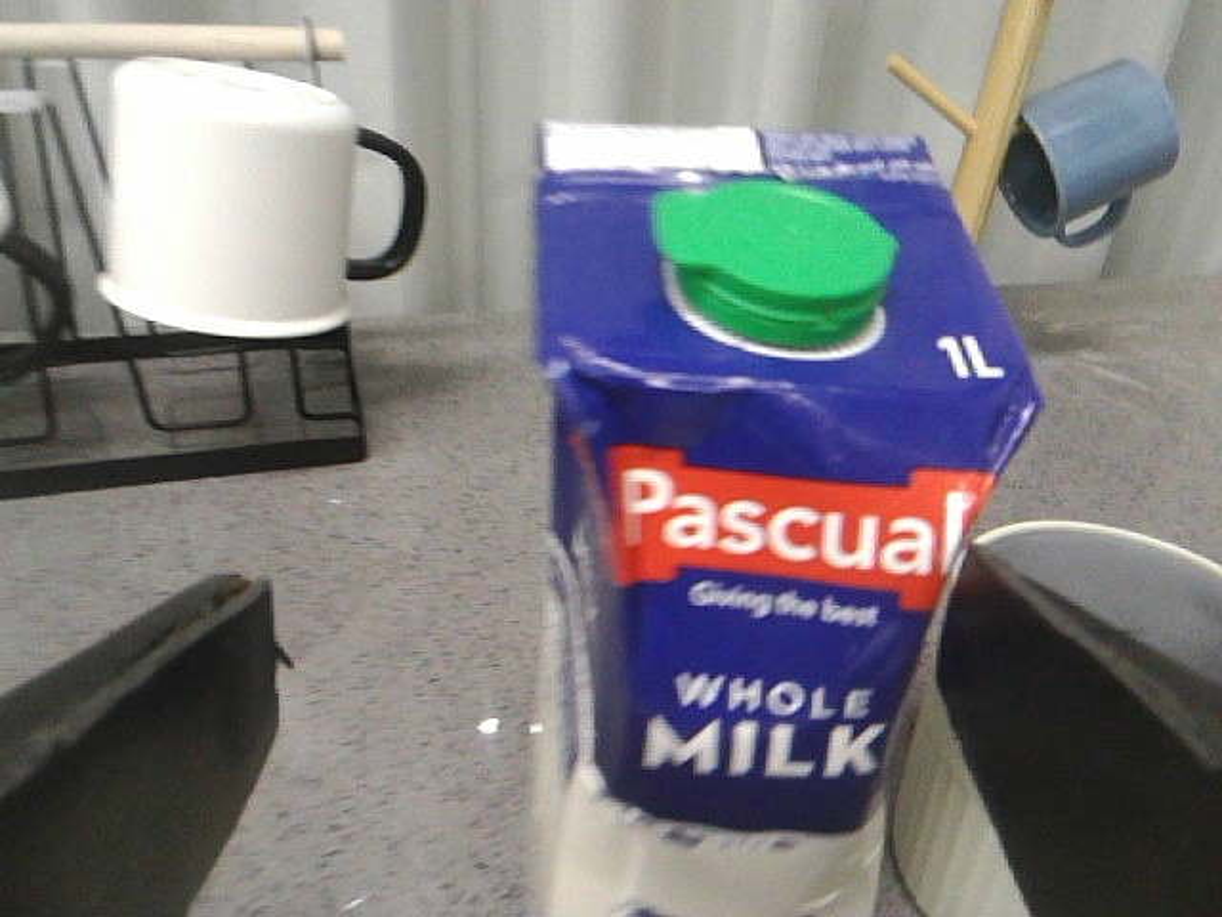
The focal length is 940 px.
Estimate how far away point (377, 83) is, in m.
0.515
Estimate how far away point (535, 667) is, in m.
0.327
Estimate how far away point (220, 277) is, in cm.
34.7
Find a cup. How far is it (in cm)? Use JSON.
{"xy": [231, 157], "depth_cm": 33.2}
